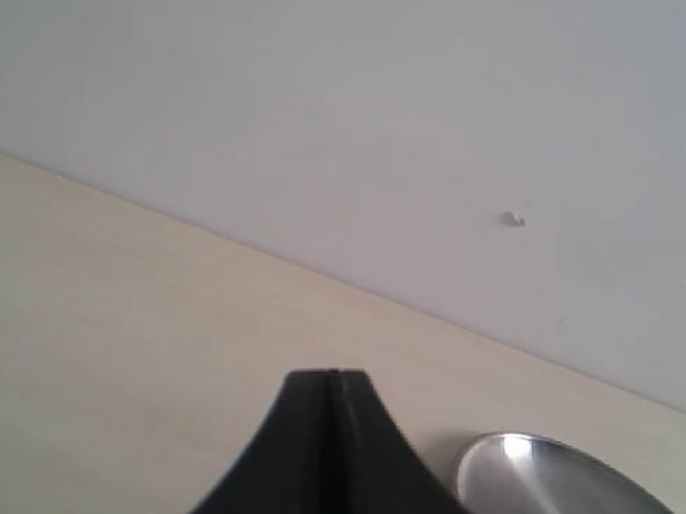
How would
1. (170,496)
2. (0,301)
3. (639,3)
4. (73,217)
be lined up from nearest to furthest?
(170,496)
(0,301)
(639,3)
(73,217)

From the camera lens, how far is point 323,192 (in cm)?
67.0

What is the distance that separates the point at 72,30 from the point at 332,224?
298 millimetres

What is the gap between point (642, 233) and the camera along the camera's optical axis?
65.0 cm

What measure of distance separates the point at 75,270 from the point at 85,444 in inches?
7.54

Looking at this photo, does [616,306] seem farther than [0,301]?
Yes

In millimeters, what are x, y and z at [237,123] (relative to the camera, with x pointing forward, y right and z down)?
(650, -98, -125)

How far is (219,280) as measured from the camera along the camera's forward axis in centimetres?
62.3

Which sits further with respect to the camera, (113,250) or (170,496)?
(113,250)

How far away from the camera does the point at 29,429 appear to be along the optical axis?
396mm

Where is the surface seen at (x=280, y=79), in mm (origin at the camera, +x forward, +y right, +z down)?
(627, -56, -160)

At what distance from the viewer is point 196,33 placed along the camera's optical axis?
618mm

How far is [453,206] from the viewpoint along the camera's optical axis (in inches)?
26.01

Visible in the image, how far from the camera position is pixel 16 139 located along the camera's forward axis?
2.244 feet

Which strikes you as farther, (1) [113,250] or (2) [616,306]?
(2) [616,306]

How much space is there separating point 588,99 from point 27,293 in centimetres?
47.5

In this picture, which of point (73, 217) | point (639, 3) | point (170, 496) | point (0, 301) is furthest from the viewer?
point (73, 217)

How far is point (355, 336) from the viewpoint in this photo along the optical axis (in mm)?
621

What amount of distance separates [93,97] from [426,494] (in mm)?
650

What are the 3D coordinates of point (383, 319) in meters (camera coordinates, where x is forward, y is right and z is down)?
(0.672, 0.039, 0.059)

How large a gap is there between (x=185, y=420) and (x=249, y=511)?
1.284ft

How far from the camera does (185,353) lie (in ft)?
1.675

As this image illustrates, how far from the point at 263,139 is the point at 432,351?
252 mm
